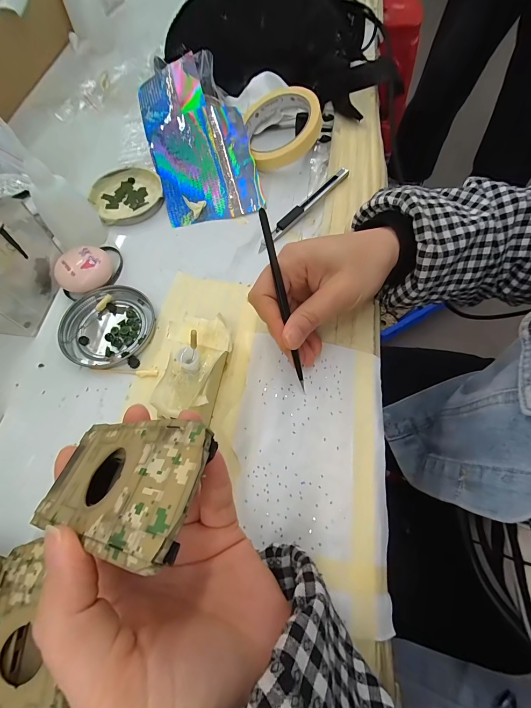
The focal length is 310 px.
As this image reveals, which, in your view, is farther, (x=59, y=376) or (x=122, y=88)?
(x=122, y=88)

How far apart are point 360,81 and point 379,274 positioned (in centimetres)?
31.5

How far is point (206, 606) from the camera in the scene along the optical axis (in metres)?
0.14

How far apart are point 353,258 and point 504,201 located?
0.507 feet

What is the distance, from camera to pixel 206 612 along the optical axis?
0.13 metres

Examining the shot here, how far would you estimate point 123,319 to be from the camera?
10.85 inches

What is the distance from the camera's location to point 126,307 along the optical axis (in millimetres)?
282

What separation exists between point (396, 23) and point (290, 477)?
1724 millimetres

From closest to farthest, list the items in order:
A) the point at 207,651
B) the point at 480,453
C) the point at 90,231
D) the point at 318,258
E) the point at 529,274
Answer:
the point at 207,651 → the point at 318,258 → the point at 480,453 → the point at 529,274 → the point at 90,231

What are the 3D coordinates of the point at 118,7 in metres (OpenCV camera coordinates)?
(-0.273, -0.644, 0.577)

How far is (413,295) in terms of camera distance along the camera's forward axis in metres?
0.25

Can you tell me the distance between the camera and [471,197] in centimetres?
25.4

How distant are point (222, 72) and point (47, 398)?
1.457 ft

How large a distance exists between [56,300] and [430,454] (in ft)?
1.28

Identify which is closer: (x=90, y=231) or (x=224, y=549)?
(x=224, y=549)

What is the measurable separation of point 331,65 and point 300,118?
3.93 inches

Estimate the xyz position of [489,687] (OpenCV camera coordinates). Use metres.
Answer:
(0.159, 0.236, 0.220)

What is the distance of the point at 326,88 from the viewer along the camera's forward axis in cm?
39.6

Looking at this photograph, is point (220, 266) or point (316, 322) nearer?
point (316, 322)

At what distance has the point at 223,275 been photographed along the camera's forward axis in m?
0.30

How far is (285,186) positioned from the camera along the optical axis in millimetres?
351

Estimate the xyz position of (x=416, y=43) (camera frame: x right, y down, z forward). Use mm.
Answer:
(595, -1220, 1219)

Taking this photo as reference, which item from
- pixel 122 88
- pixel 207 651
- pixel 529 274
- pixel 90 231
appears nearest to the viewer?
pixel 207 651
